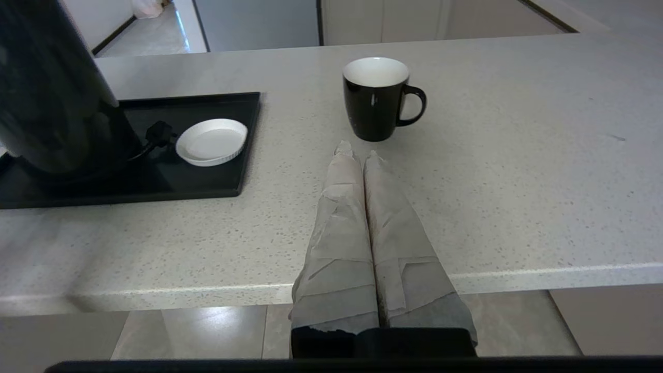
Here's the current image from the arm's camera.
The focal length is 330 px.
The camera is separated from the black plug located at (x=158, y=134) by 474 mm.
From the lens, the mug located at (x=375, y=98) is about 426 mm away.
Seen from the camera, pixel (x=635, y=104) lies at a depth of 537 mm.
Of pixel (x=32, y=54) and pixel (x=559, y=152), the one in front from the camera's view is pixel (x=32, y=54).
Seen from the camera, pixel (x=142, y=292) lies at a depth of 331 mm.
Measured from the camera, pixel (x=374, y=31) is 1879 mm away.
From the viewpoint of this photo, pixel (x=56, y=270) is 348 mm away.
